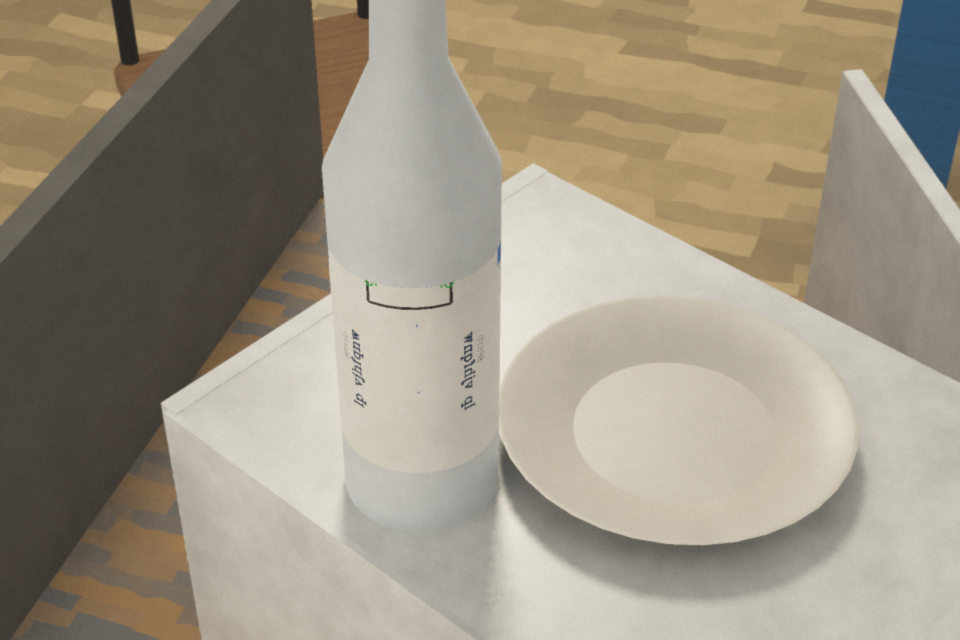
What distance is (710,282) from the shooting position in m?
0.928

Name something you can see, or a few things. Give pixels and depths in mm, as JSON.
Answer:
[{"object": "plate", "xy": [677, 420], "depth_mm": 836}]

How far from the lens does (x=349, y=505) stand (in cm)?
79.6

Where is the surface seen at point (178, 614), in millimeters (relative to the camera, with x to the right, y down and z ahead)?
(-205, 200, 1114)

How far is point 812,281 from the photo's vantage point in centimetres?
120.9

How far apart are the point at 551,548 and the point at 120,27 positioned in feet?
6.082

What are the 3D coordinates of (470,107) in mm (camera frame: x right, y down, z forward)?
(-4, -87, 670)

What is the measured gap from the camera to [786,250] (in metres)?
2.895

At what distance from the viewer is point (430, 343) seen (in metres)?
0.707

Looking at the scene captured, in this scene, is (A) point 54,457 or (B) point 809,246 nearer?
(A) point 54,457

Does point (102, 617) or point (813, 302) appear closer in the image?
point (102, 617)

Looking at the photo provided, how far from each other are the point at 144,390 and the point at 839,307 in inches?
20.08

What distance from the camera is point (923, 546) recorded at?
0.776 m

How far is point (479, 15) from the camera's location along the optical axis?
352.4 cm

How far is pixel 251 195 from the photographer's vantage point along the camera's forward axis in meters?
1.330

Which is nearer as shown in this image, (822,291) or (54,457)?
(54,457)

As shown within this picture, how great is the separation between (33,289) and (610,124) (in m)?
2.265

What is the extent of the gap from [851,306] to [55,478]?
1.833ft
